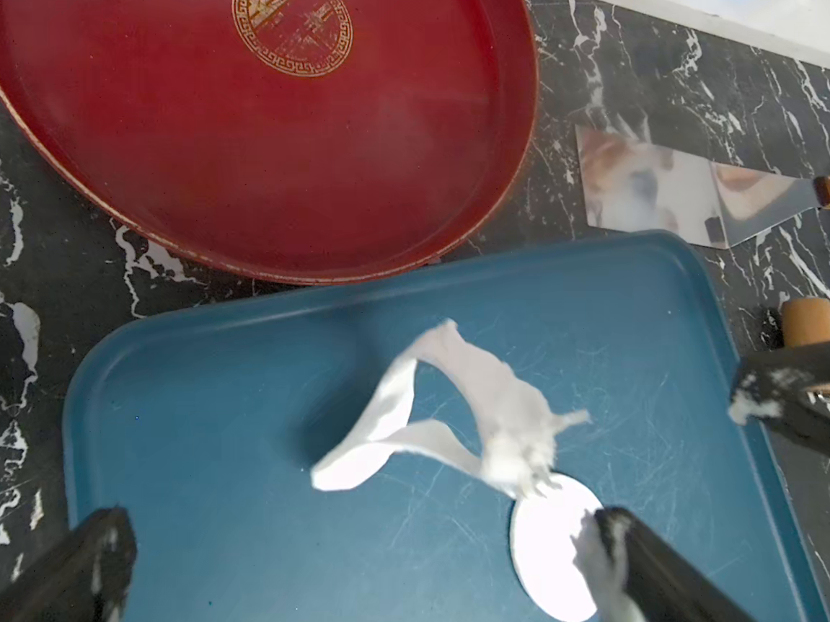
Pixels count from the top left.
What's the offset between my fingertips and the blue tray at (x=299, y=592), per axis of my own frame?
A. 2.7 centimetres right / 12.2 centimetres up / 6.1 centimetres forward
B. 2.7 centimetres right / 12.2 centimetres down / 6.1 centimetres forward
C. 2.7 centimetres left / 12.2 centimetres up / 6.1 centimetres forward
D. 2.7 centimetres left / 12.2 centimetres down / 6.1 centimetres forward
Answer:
D
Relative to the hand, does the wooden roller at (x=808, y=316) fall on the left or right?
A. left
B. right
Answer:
B
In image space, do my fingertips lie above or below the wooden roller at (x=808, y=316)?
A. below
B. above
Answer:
A
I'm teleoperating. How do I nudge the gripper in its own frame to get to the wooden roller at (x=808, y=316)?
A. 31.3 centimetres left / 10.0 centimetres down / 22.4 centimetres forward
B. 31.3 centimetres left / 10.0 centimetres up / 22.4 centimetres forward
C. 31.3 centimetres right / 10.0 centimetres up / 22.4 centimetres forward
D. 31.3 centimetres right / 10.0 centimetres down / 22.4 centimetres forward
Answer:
D
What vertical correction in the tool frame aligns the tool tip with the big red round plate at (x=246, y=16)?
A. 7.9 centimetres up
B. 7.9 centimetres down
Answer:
A
